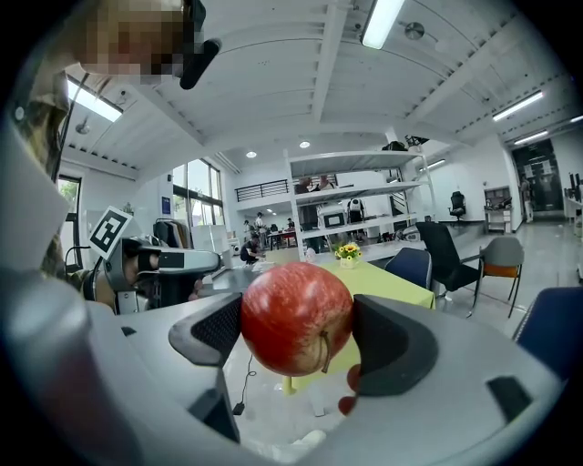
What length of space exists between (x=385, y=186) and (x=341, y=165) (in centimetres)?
66.7

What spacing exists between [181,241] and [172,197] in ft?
4.599

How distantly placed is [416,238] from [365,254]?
862 millimetres

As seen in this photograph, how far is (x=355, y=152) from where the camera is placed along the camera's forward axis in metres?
1.447

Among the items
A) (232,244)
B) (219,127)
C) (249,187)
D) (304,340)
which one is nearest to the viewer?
(304,340)

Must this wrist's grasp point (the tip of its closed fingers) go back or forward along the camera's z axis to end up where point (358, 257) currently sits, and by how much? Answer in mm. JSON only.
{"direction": "forward", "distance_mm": 781}

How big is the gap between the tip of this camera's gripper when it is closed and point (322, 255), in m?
1.836

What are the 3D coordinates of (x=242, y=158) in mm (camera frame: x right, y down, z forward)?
(-3004, -3805, 6731)

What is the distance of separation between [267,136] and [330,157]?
1217 millimetres

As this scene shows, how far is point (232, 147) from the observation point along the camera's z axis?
2.039 meters

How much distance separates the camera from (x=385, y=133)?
2.074 metres

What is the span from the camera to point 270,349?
0.063 metres

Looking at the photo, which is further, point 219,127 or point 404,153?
point 219,127

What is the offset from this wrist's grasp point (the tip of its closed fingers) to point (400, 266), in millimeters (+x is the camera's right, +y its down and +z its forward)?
(820, 249, 812)

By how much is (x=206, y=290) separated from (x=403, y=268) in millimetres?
2803

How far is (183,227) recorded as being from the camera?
2982 mm

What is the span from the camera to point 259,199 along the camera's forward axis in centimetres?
748.8

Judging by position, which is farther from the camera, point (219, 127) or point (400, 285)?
point (219, 127)

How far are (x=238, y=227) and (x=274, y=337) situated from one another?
7.622 m

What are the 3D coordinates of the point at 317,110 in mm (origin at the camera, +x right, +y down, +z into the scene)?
(297, -1780, 1683)

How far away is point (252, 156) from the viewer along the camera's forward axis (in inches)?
256.37

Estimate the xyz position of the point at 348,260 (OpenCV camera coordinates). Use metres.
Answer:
(0.351, 0.225, 0.903)

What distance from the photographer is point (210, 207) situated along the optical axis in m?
5.591

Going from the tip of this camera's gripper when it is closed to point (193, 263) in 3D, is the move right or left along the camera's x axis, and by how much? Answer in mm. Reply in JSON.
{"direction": "left", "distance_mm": 128}

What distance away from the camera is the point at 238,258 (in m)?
4.524

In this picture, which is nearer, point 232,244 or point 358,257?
point 358,257

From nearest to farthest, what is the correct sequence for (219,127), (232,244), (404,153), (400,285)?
(400,285), (404,153), (219,127), (232,244)
